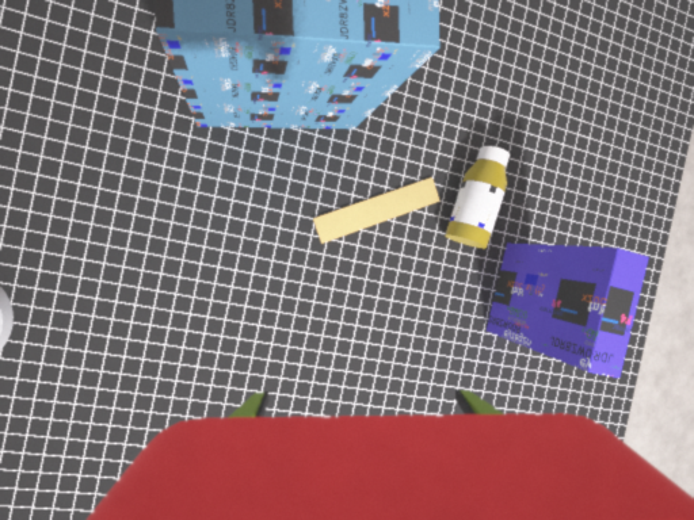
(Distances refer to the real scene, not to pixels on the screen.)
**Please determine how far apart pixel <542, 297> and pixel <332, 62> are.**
~0.286 metres

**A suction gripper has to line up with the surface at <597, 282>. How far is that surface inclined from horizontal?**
~90°

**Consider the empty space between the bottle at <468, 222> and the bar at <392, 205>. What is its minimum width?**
~0.016 metres

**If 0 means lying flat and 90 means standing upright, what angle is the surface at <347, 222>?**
~0°

